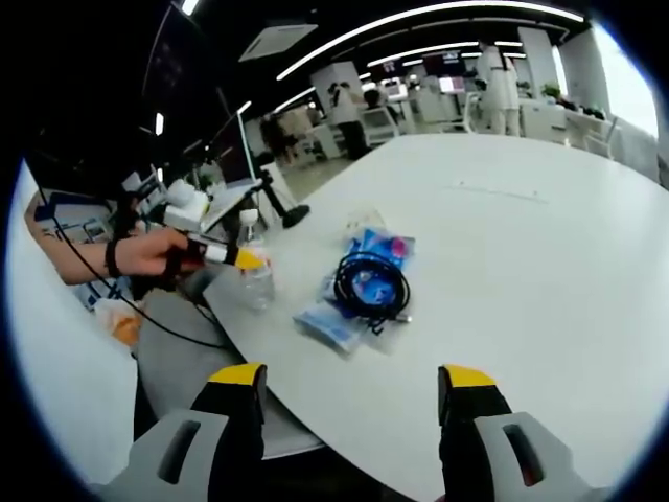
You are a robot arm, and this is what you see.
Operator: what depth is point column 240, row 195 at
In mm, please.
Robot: approx. 595 millimeters
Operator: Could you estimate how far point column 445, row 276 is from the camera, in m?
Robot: approx. 0.312 meters
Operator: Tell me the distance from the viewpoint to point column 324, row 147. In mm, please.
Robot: approx. 3688 millimeters
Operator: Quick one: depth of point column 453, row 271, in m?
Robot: approx. 0.313 meters
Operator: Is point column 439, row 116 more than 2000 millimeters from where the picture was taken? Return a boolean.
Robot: true
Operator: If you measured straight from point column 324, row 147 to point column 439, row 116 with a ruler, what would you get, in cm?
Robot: approx. 225.9 centimeters
